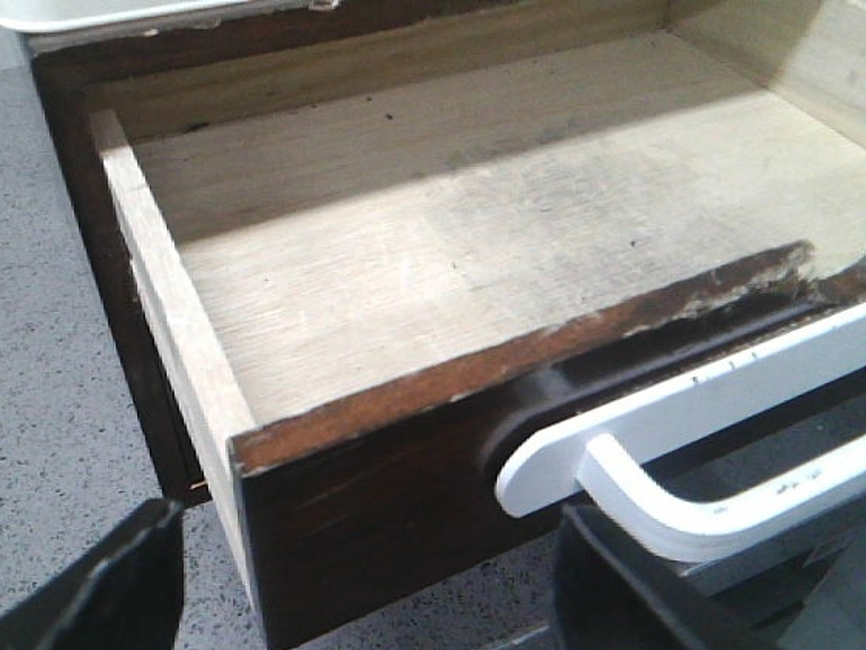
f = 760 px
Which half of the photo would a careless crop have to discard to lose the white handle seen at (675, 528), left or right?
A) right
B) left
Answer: A) right
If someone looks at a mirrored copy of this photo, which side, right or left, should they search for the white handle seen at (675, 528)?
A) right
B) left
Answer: B) left
